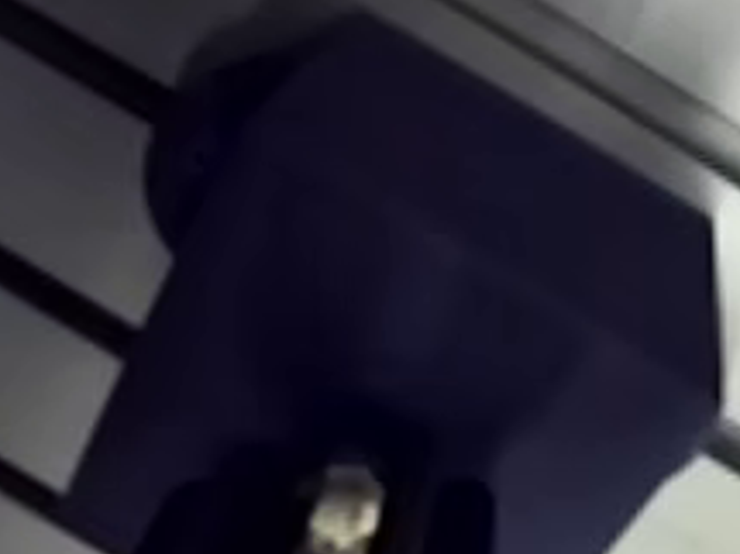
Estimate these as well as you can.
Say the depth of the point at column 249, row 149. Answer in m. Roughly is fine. Maybe 0.17 meters.
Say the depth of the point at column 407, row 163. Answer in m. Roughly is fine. Maybe 0.18 meters.
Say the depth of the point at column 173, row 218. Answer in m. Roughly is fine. Maybe 0.24 meters.
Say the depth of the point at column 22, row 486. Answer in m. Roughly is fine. Maybe 0.30 meters.
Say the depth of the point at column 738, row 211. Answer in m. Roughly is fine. Maybe 0.23 meters.
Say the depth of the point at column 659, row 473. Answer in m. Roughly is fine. Maybe 0.18 meters.
